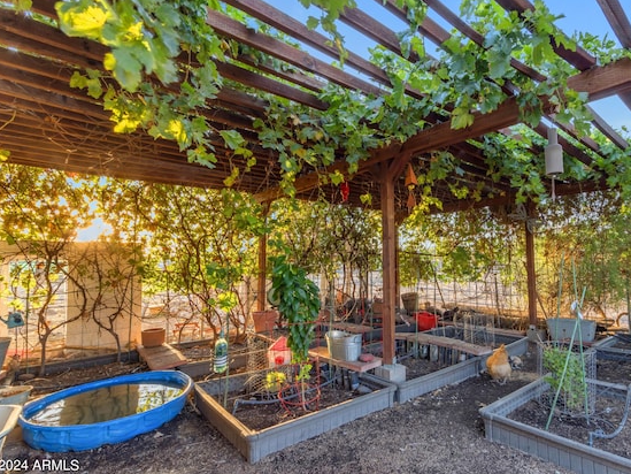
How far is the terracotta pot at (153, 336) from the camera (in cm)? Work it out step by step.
Edge pixels: (141, 337), (165, 337)
Real size ≈ 35.3 cm
Size in the image = 165 - 141 = 24 px
Focal length ≈ 340 px
Depth = focal length · real size / size in the image = 340 · 35.3 / 24 = 500.1 cm
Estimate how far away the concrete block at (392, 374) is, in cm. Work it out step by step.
Edge pixels: (374, 373), (406, 373)
Real size ≈ 33.7 cm
Size in the image = 406 - 374 = 32 px
Depth = focal length · real size / size in the image = 340 · 33.7 / 32 = 358.1 cm
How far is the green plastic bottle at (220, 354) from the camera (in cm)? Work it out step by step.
Edge pixels: (221, 330), (221, 374)
Real size ≈ 37.2 cm
Size in the image = 374 - 330 = 44 px
Depth = focal length · real size / size in the image = 340 · 37.2 / 44 = 287.5 cm
